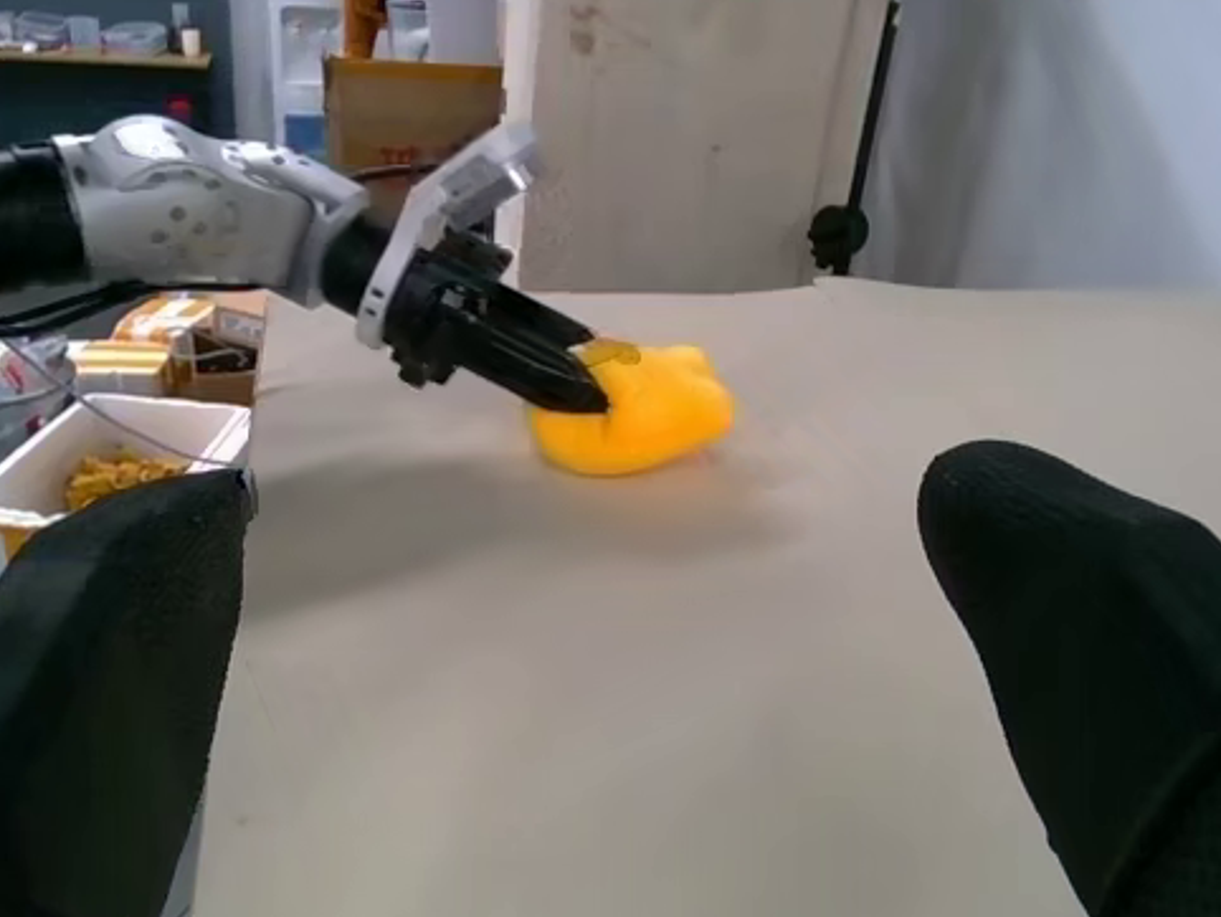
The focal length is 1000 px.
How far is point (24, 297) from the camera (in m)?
0.374
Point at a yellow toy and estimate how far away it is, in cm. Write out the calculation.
Pixel: (670, 404)
Endpoints: (632, 345), (632, 472)
Apparent size = 472 - 345 = 127 px
True size ≈ 5.5 cm
Distance from the camera = focal length * true size / apparent size = 1000 * 5.5 / 127 = 43.3 cm
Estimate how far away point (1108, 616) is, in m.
0.071
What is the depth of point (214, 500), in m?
0.086
